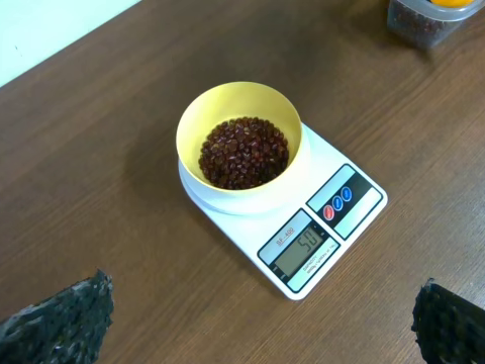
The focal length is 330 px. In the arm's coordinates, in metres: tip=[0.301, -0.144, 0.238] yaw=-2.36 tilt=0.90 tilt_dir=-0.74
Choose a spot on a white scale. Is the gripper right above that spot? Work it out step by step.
White scale: at (333, 214)
Where the gripper would land: (281, 326)
Offset right in the picture ≈ 0.055 m
Offset up in the picture ≈ 0.107 m
Picture right, in the arm's axes = (cos(yaw), sin(yaw)) = (cos(-2.36), sin(-2.36)) = (-0.710, -0.704)
Picture up, in the arm's axes = (-sin(yaw), cos(yaw)) = (0.704, -0.710)
Move = offset right × picture right + offset up × picture up = 0.055 × (-0.710, -0.704) + 0.107 × (0.704, -0.710) = (0.036, -0.115) m
New position = tip + move = (0.301, -0.144) + (0.036, -0.115) = (0.337, -0.259) m
Length of the move = √(0.036² + (-0.115)²) = 0.121 m
Lined up (within 0.02 m)? 0.121 ≥ 0.02, so no
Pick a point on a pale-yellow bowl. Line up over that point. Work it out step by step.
Pale-yellow bowl: at (238, 133)
Where the gripper would land: (281, 326)
Offset right in the picture ≈ -0.043 m
Offset up in the picture ≈ 0.188 m
Picture right, in the arm's axes = (cos(yaw), sin(yaw)) = (cos(-2.36), sin(-2.36)) = (-0.710, -0.704)
Picture up, in the arm's axes = (-sin(yaw), cos(yaw)) = (0.704, -0.710)
Move = offset right × picture right + offset up × picture up = -0.043 × (-0.710, -0.704) + 0.188 × (0.704, -0.710) = (0.163, -0.103) m
New position = tip + move = (0.301, -0.144) + (0.163, -0.103) = (0.464, -0.247) m
Length of the move = √(0.163² + (-0.103)²) = 0.193 m
Lined up to begin with (within 0.02 m)? 0.193 ≥ 0.02, so no
